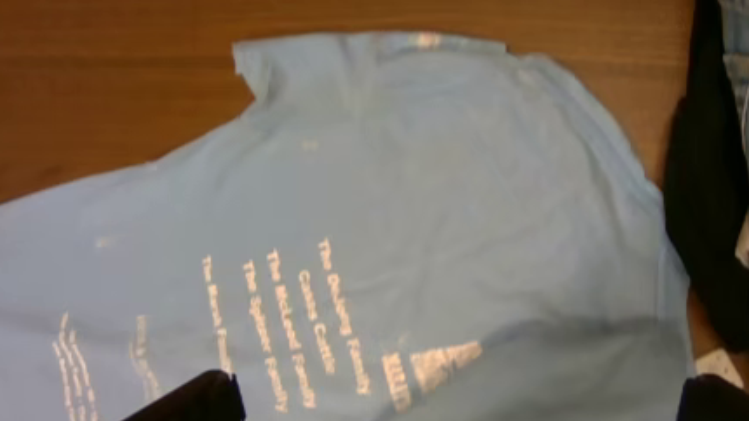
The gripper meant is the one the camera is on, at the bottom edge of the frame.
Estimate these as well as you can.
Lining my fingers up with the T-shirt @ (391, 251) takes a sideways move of forty-nine millimetres to the left.
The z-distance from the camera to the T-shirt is three hundred ninety-five millimetres.
